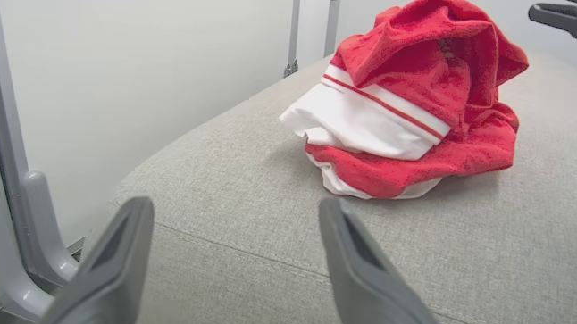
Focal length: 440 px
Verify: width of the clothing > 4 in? yes
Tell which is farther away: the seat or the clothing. clothing
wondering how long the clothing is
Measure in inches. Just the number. 7
